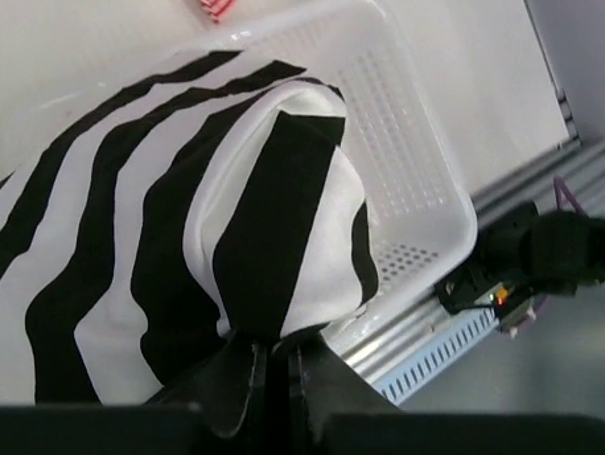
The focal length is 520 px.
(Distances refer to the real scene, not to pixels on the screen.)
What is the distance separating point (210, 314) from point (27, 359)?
0.07 metres

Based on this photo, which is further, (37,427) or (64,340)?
(64,340)

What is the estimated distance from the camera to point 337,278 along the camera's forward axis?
12.7cm

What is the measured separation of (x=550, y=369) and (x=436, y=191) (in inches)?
14.11

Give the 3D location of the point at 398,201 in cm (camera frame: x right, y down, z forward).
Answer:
(10.2, -2.7, 55.2)

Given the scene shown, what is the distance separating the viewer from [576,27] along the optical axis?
754mm

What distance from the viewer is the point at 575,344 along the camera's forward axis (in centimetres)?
72.4

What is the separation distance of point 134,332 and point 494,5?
2.294ft

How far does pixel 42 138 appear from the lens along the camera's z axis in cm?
33.6

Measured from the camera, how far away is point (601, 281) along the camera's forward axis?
0.51 m

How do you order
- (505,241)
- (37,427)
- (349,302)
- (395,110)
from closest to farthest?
1. (37,427)
2. (349,302)
3. (395,110)
4. (505,241)

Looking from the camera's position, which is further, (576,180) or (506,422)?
(576,180)

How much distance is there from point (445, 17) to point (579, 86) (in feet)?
0.94

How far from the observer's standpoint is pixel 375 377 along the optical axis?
0.56 m

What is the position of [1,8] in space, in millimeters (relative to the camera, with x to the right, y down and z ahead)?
(-242, -176, 409)

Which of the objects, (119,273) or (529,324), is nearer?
(119,273)

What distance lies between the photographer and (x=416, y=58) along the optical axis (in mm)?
614

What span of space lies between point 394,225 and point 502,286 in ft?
0.65

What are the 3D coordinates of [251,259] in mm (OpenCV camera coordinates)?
(-12, 8, 122)

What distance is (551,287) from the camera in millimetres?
546

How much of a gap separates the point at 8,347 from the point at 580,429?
0.18 m

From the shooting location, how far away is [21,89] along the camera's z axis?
16.22 inches

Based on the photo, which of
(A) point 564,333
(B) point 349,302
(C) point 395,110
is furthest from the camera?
(A) point 564,333
